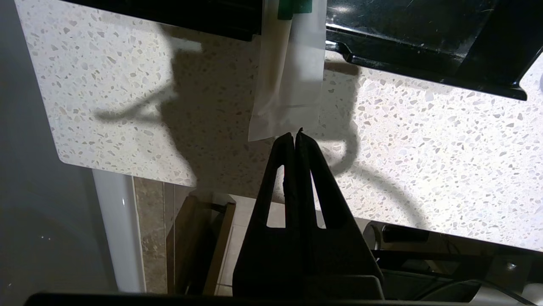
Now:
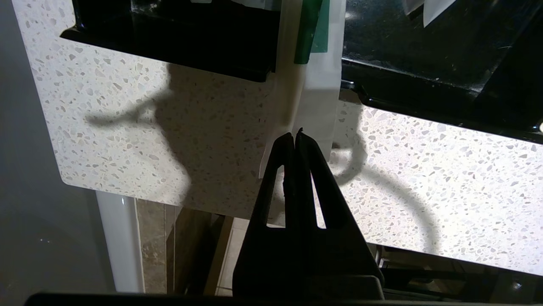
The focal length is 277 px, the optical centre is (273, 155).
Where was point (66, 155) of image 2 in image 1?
[63, 132]
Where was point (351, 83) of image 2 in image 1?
[336, 44]
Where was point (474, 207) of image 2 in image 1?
[464, 179]
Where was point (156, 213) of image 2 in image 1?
[155, 206]
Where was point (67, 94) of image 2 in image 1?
[62, 69]
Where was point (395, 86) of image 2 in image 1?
[379, 49]
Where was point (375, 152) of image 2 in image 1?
[365, 124]
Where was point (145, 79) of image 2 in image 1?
[138, 52]
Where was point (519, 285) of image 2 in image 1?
[514, 266]
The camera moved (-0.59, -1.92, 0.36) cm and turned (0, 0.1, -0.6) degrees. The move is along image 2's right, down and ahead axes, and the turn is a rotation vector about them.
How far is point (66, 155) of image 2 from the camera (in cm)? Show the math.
Same point in image 1: (63, 132)
Lens distortion: small
With the camera's turn undone = (63, 132) rotated by (0, -0.1, 0.6) degrees = (62, 130)
Disparity in y = 130 − 155 = -25 px
Pixels from centre = 130 − 155 = -25 px
Depth = (focal length × move down − pixels from centre × move ahead) ÷ disparity = (277 × (-1.92) − (-25) × 0.36) ÷ (-25) = (-531.84 − (-9)) ÷ (-25) = -522.84 ÷ (-25) = 20.9 cm
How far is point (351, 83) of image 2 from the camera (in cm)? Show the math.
Same point in image 1: (336, 44)
Lens distortion: small
With the camera's turn undone = (336, 44) rotated by (0, -0.1, 0.6) degrees = (337, 45)
Disparity in y = 45 − 83 = -38 px
Pixels from centre = 45 − 155 = -110 px
Depth = (focal length × move down − pixels from centre × move ahead) ÷ disparity = (277 × (-1.92) − (-110) × 0.36) ÷ (-38) = (-531.84 − (-39.6)) ÷ (-38) = -492.24 ÷ (-38) = 13.0 cm
